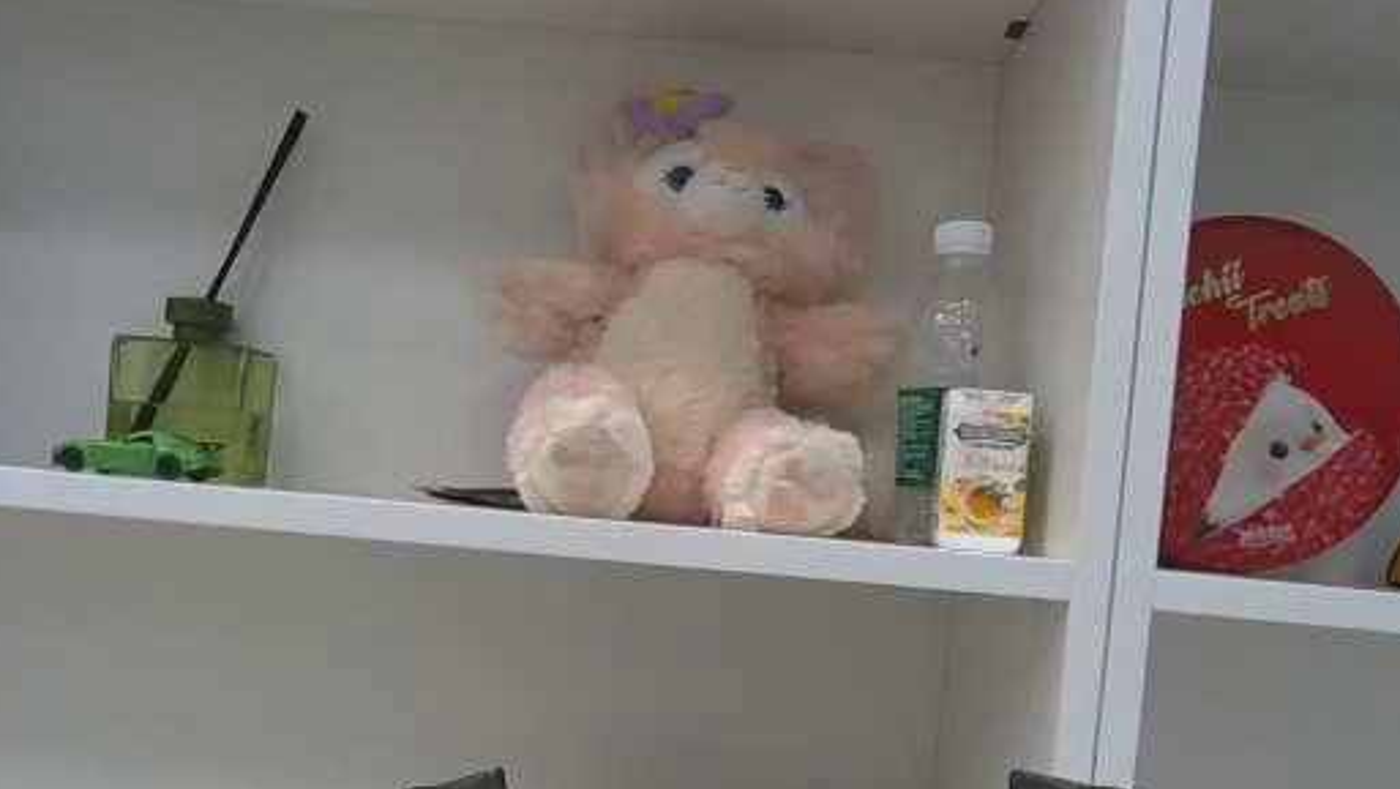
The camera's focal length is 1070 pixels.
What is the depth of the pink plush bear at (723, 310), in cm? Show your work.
Physical span ≈ 22.4 cm
Opposite edges: (495, 291), (889, 324)
Apparent span = sqrt((889 - 495)^2 + (324 - 291)^2) = 395 px
Depth = focal length * physical span / apparent span = 1070 * 22.4 / 395 = 60.7 cm
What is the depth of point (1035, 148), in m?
0.603
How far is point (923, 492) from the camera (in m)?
0.572
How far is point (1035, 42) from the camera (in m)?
0.626
